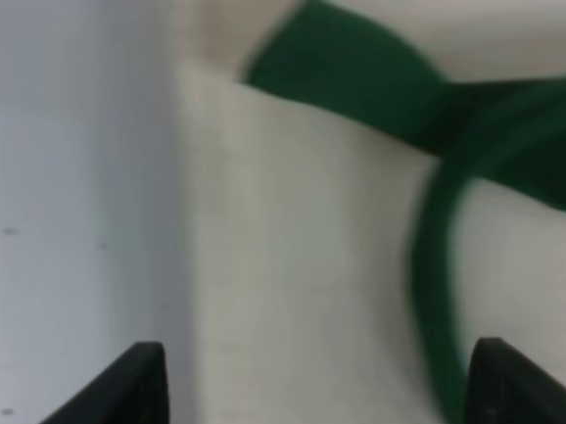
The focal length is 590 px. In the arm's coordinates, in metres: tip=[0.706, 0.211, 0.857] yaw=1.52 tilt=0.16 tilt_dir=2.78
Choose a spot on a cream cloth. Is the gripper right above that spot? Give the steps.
Cream cloth: pixel (305, 294)
Spot straight below the gripper: (293, 240)
Offset right in the picture ~ 0.004 m
Offset up in the picture ~ -0.024 m
Picture right, in the arm's axes = (cos(yaw), sin(yaw)) = (cos(1.52), sin(1.52)) = (0.051, 0.999)
Picture up, in the arm's axes = (-sin(yaw), cos(yaw)) = (-0.999, 0.051)
Move = offset right * picture right + offset up * picture up = 0.004 * (0.051, 0.999) + (-0.024) * (-0.999, 0.051) = (0.024, 0.003) m
Target = tip + move = (0.706, 0.211) + (0.024, 0.003) = (0.730, 0.214) m
Distance to move = sqrt(0.024**2 + 0.003**2) = 0.024 m
Lined up (within 0.02 m)? 0.024 >= 0.02, so no
